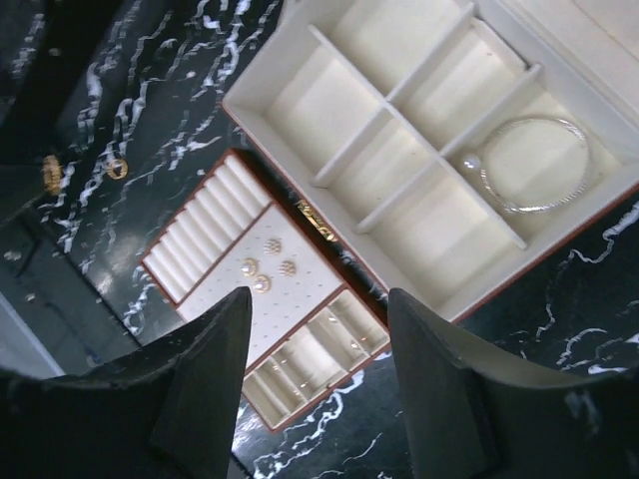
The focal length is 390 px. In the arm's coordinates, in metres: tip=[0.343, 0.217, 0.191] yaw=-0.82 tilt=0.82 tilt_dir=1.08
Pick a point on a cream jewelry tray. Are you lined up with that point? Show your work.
Cream jewelry tray: pixel (393, 197)
Going straight down, the gripper lands at: (392, 245)
Error right in the picture ≈ 0.006 m
Error up in the picture ≈ 0.038 m
Picture right, in the arm's axes = (cos(yaw), sin(yaw)) = (cos(-0.82), sin(-0.82)) = (0.682, -0.731)
Picture up, in the arm's axes = (-sin(yaw), cos(yaw)) = (0.731, 0.682)
Move = error right · picture right + error up · picture up = 0.006 · (0.682, -0.731) + 0.038 · (0.731, 0.682) = (0.032, 0.022) m
Goal = tip + move = (0.343, 0.217) + (0.032, 0.022) = (0.375, 0.239) m
Distance to move = √(0.032² + 0.022²) = 0.039 m
Lined up (within 0.02 m)? 0.039 ≥ 0.02, so no
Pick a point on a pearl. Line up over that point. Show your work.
Pearl: pixel (471, 160)
Going straight down, the gripper lands at: (392, 245)
Error right in the picture ≈ 0.057 m
Error up in the picture ≈ 0.064 m
Picture right, in the arm's axes = (cos(yaw), sin(yaw)) = (cos(-0.82), sin(-0.82)) = (0.682, -0.731)
Picture up, in the arm's axes = (-sin(yaw), cos(yaw)) = (0.731, 0.682)
Move = error right · picture right + error up · picture up = 0.057 · (0.682, -0.731) + 0.064 · (0.731, 0.682) = (0.086, 0.002) m
Goal = tip + move = (0.343, 0.217) + (0.086, 0.002) = (0.429, 0.219) m
Distance to move = √(0.086² + 0.002²) = 0.086 m
Lined up before the move (within 0.02 m)? 0.086 ≥ 0.02, so no
